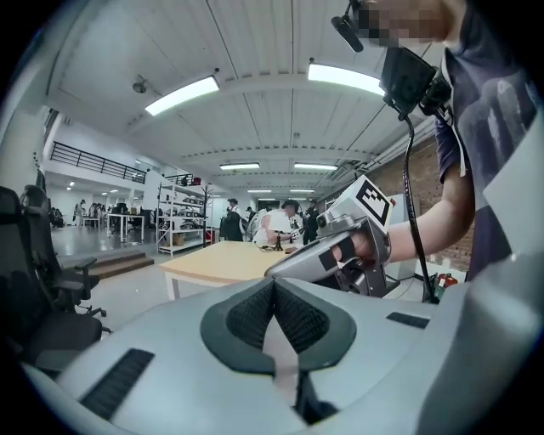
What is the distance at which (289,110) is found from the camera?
5.949ft

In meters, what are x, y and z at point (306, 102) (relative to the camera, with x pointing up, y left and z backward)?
(1.785, -0.552, -1.607)

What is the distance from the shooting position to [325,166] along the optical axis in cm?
321.1

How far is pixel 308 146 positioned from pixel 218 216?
4.079 meters

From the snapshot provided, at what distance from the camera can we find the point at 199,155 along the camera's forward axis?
10.928 feet

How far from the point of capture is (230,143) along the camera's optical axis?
9.379ft

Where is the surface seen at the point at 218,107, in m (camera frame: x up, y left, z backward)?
(1.818, 0.888, -1.700)

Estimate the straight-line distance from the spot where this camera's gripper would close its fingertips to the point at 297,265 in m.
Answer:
0.020

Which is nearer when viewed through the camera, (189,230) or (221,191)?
(189,230)

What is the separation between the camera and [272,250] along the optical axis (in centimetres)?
118.6

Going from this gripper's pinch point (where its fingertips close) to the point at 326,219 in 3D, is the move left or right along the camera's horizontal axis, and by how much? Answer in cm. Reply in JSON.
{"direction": "right", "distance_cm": 6.9}

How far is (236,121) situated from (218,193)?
10.779 ft

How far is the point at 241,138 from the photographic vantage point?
270.7 centimetres

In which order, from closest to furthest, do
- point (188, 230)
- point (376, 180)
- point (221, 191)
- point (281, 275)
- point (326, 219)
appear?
point (281, 275)
point (326, 219)
point (376, 180)
point (188, 230)
point (221, 191)

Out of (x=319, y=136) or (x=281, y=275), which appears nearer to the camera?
(x=281, y=275)

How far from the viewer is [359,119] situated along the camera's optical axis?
174.5 centimetres

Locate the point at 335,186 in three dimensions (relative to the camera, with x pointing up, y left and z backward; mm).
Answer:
(1071, -2400, -4479)

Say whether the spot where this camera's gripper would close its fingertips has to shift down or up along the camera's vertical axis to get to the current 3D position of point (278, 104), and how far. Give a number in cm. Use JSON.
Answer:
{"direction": "up", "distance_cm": 185.0}

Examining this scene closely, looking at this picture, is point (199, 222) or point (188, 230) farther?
point (199, 222)

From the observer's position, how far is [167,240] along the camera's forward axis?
309.9 cm

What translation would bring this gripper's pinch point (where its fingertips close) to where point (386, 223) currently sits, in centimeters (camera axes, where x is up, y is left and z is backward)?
(4.3, -13.7, -2.0)

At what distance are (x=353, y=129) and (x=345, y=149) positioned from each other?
82.1 centimetres

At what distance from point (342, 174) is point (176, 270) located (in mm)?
4483

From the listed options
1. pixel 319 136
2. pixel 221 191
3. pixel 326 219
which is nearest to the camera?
pixel 326 219

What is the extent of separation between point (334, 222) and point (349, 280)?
0.269 feet

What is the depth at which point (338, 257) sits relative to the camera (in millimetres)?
123

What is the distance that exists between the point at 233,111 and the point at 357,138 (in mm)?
2657
